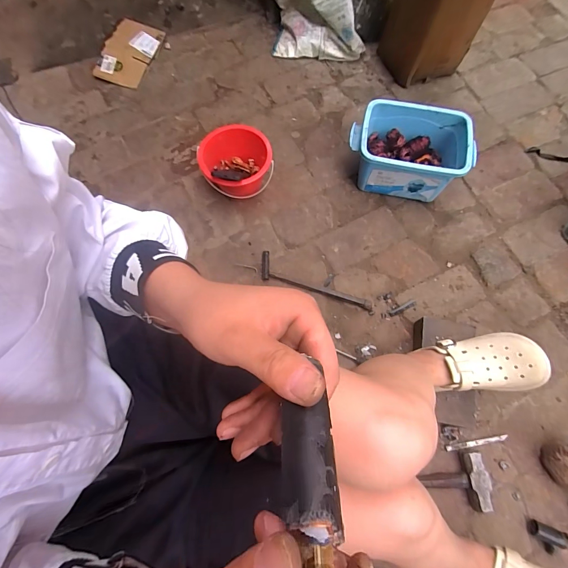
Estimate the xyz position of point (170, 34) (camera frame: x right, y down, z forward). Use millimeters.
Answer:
(-394, -867, 1135)

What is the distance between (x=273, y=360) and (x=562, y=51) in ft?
4.878

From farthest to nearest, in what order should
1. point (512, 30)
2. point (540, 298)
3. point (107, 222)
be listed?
point (512, 30) → point (540, 298) → point (107, 222)

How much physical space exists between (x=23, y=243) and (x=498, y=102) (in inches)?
49.30

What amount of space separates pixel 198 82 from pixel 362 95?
1.781ft

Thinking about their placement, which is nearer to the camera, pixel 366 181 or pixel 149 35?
pixel 366 181

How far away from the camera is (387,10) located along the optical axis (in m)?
0.956

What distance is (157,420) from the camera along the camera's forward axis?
371 millimetres

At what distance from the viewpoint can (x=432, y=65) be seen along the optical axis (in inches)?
38.32

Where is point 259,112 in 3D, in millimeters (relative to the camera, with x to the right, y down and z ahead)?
(-76, -534, 1017)

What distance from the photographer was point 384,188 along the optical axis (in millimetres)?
875

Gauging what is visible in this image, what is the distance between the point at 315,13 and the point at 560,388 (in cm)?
122.2

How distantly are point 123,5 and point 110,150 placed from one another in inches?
24.33

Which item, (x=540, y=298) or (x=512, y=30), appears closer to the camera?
(x=540, y=298)

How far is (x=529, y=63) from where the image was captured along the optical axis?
1034mm

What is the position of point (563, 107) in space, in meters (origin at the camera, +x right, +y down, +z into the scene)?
(0.844, -0.532, 0.989)

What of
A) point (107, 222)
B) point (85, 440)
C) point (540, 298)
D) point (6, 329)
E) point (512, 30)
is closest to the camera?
point (6, 329)

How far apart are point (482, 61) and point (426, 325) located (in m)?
0.917

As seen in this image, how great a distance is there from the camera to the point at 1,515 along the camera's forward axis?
20.7 centimetres

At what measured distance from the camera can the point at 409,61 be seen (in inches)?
39.00

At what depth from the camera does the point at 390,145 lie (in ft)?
2.840

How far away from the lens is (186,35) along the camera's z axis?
1143mm

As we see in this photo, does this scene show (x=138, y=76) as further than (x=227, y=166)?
Yes
